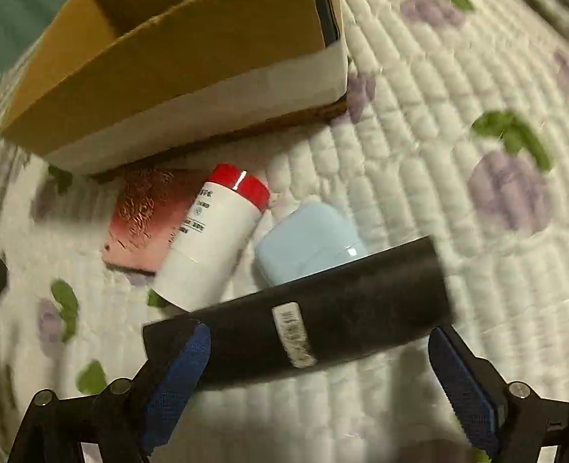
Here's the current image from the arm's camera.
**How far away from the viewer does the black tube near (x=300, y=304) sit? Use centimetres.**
About 11.4 cm

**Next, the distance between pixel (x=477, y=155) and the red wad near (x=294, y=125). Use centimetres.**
Not in the image

